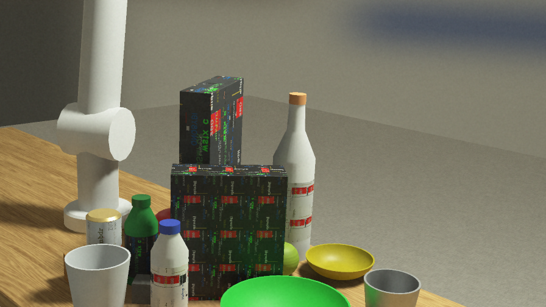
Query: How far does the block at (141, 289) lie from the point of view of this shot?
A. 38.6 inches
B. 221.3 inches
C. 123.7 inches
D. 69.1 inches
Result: A
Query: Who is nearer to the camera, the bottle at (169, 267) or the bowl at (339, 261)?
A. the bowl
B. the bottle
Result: B
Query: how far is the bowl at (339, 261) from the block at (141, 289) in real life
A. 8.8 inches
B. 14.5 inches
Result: B
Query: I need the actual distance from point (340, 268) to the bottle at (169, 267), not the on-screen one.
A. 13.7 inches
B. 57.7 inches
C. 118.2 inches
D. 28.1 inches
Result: A
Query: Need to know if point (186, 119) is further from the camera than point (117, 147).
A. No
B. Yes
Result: A
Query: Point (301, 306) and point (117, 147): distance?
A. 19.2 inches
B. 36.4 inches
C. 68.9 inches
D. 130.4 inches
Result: A
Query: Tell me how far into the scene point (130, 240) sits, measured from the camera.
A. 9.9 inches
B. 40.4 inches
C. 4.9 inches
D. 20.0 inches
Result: B
